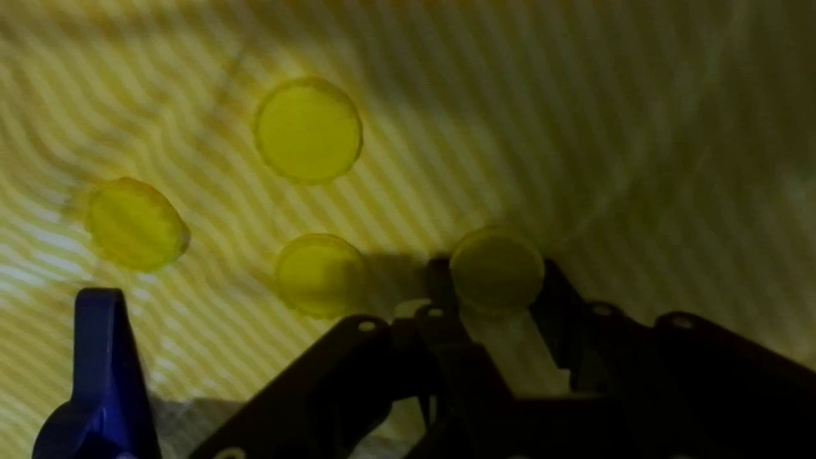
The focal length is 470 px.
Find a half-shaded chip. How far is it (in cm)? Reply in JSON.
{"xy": [320, 275], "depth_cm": 16.5}
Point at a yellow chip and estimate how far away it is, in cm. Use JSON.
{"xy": [497, 266], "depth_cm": 15.6}
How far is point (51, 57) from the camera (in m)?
0.131
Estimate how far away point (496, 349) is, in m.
0.173
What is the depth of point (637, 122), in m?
0.134
